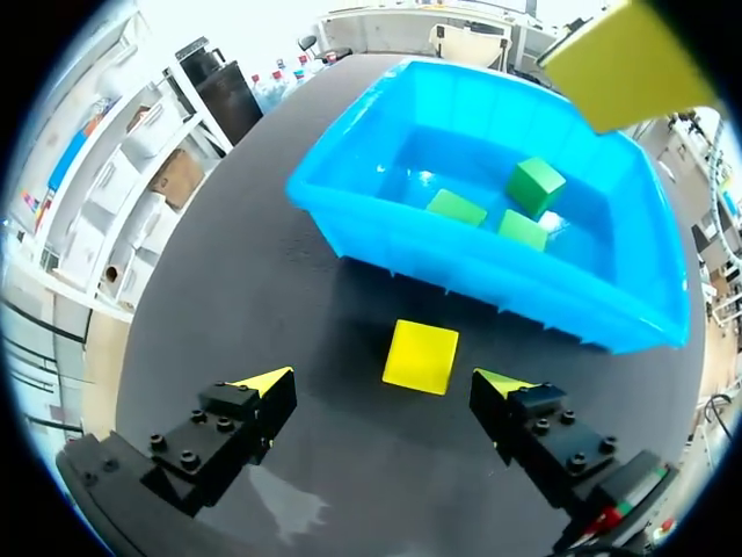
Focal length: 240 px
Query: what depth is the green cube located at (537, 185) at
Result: 126mm
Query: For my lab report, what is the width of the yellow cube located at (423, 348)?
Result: 29mm
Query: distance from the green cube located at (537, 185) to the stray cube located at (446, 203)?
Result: 68mm
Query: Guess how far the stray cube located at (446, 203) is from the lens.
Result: 126mm
